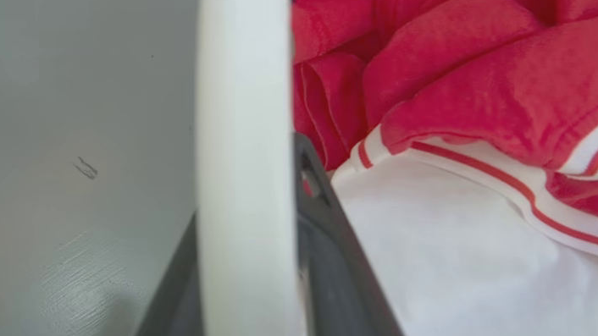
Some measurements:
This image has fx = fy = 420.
In this image, the depth of the spot at pixel (x=408, y=166) is roughly 15.5 cm.
The depth of the spot at pixel (x=546, y=51) is 12.8 cm.
Along the camera's viewing axis, the spot at pixel (x=390, y=184) is 15.7 cm out.
As the crow flies, the spot at pixel (x=583, y=29) to the spot at pixel (x=408, y=166) is 6.8 cm.
